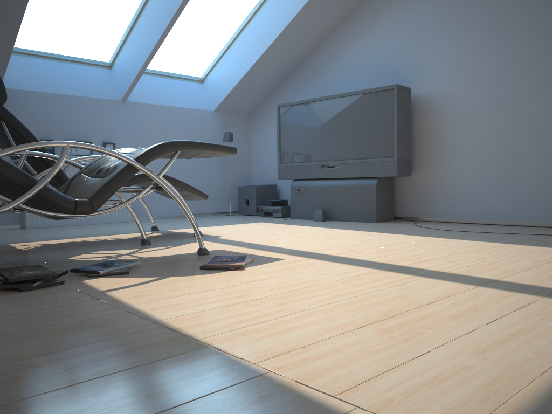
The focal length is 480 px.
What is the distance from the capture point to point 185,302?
1.78 metres

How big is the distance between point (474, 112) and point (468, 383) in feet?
14.0

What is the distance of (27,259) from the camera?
9.65 ft

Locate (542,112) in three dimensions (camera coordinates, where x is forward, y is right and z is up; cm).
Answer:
(430, 240, 85)

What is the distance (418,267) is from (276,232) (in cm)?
206

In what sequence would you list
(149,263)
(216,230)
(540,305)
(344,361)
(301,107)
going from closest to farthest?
(344,361), (540,305), (149,263), (216,230), (301,107)

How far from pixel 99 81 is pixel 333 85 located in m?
2.90

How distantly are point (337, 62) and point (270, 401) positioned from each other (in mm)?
5586

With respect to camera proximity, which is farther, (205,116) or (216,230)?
(205,116)

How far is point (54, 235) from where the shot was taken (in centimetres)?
435

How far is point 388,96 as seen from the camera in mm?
5016

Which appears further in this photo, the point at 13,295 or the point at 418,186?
the point at 418,186

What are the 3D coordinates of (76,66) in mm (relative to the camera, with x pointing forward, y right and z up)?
(5784, -2410, 1699)

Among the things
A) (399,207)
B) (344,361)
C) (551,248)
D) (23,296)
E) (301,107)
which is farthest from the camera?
(301,107)

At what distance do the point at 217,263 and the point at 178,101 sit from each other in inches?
179

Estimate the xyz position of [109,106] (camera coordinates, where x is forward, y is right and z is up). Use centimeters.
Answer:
(582, -203, 122)

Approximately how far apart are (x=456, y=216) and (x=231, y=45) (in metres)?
3.71

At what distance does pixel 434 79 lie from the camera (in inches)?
199

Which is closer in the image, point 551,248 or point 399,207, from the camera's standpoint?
point 551,248

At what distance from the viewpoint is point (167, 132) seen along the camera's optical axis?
6370 millimetres

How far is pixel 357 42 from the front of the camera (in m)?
5.78

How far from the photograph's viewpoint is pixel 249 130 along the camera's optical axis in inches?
288

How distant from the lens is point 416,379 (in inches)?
41.2
